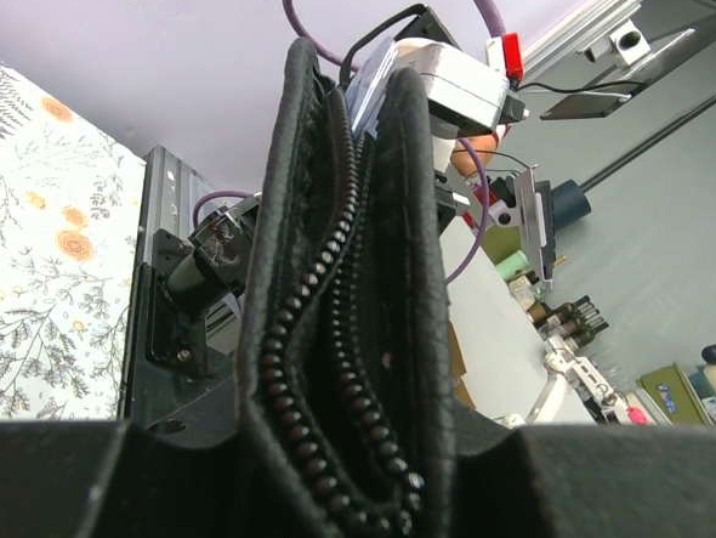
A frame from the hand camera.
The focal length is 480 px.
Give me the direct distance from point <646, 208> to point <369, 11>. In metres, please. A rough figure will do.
2.6
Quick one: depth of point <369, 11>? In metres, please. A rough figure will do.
0.7
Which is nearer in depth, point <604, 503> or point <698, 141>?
point <604, 503>
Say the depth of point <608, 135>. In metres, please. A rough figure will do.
3.0
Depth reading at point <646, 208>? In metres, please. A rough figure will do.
2.7
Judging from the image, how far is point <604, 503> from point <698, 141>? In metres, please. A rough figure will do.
3.4
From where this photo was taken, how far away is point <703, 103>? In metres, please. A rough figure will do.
2.8
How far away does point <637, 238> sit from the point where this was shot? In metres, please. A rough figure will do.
2.7
